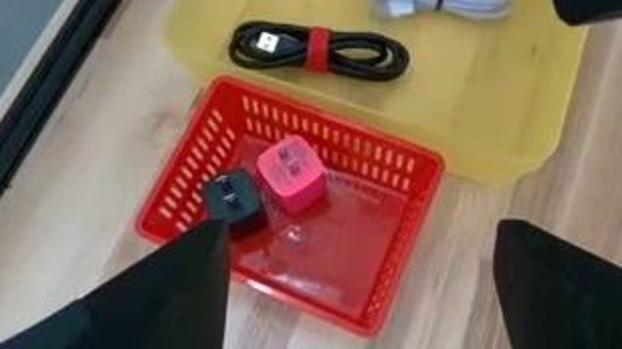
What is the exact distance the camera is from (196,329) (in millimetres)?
87

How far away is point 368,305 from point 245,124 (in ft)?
0.47

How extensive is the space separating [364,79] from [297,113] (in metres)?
0.08

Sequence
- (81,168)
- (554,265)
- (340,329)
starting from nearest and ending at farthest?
(554,265) < (340,329) < (81,168)

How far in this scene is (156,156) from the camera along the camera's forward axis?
1.501 ft

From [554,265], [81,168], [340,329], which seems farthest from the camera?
[81,168]

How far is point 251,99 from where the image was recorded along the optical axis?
41.2 cm

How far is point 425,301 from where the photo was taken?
16.23 inches

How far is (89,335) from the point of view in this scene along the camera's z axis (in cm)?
6.7

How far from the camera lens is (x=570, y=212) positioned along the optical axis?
42.5 cm

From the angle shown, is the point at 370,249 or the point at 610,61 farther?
the point at 610,61

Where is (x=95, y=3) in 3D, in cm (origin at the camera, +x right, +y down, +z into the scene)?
(-16.5, -13.2, 49.2)

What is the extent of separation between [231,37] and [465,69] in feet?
0.57

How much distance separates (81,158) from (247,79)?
137 millimetres

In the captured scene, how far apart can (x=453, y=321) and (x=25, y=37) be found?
1.34 metres

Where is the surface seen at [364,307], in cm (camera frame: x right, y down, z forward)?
(3.3, 8.1, 40.6)

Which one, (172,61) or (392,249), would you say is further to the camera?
(172,61)

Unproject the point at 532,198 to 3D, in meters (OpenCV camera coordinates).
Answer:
(0.145, 0.016, 0.430)

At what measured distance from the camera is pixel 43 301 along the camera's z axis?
1.396 ft

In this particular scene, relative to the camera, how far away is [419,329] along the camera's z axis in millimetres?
406

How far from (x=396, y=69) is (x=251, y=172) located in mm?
122

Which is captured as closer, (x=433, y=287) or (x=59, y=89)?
(x=433, y=287)

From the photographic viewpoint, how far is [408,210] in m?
0.42
